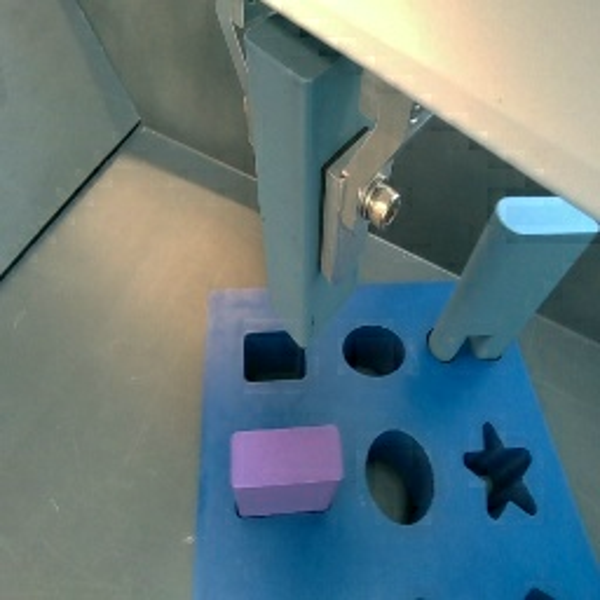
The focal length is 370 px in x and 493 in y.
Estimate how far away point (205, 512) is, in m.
0.21
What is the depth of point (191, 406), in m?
0.29
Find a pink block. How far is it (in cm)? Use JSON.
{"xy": [298, 469], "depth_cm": 17.1}
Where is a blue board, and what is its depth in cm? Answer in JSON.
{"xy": [491, 514], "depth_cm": 21.8}
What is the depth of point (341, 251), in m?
0.14
